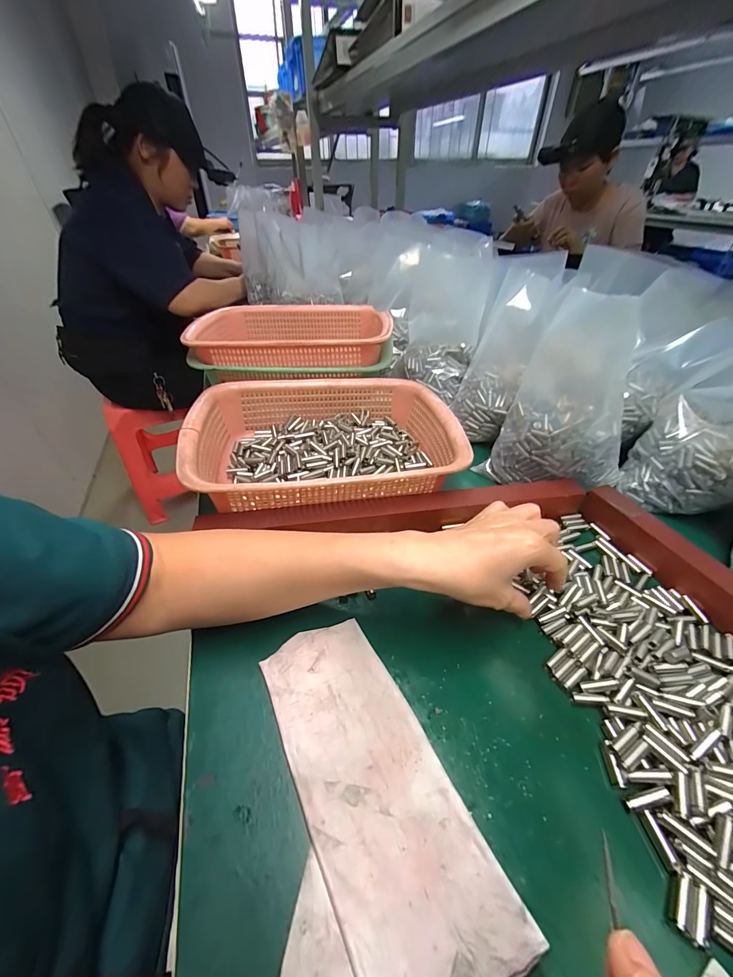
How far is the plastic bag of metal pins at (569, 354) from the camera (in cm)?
38.4
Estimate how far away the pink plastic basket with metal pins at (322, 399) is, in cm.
43.0
